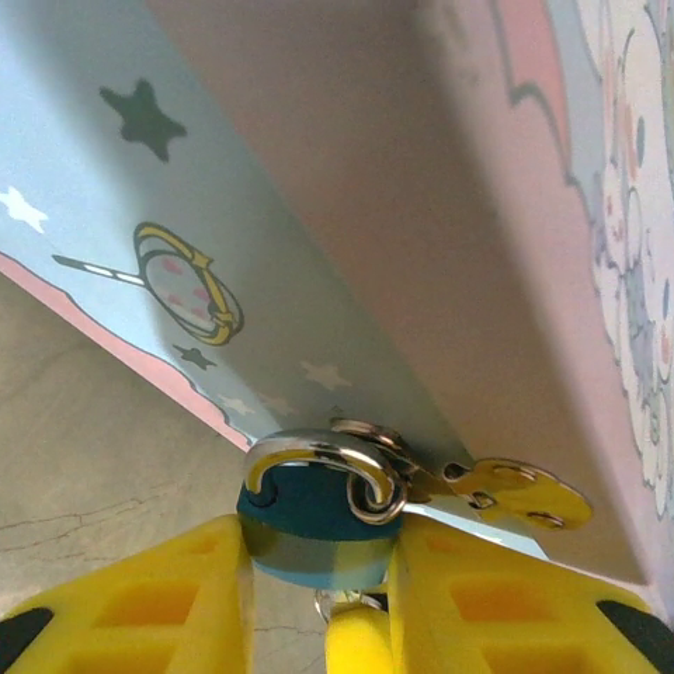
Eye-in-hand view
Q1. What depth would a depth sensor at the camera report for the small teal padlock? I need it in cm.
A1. 8 cm

